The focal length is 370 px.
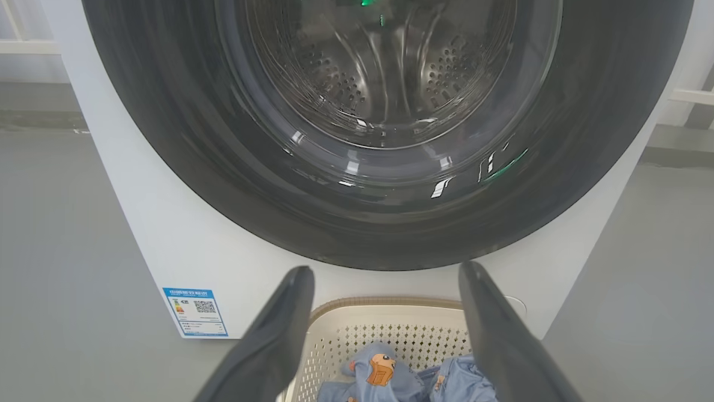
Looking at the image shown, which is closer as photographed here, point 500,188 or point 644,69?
point 644,69

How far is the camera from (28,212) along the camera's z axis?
2.816ft

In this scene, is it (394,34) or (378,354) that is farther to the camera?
(378,354)

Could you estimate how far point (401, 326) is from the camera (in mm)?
513

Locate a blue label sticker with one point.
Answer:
[194, 311]

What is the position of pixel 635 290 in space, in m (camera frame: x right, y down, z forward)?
(0.561, 0.182, 0.679)

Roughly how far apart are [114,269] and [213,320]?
304mm

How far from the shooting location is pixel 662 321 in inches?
24.11

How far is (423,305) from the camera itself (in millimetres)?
499

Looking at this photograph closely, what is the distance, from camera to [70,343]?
1.917 feet

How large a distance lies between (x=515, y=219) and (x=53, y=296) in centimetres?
75.6

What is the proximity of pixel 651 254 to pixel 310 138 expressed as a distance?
0.831m

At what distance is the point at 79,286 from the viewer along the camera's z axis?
68.2 centimetres

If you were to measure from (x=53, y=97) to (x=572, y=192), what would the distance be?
146.4 cm

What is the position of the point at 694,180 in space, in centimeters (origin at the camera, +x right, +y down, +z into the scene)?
(108.5, -6.7, 105.8)

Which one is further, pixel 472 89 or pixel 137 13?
pixel 472 89

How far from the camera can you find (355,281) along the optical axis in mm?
494

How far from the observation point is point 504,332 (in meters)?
0.077
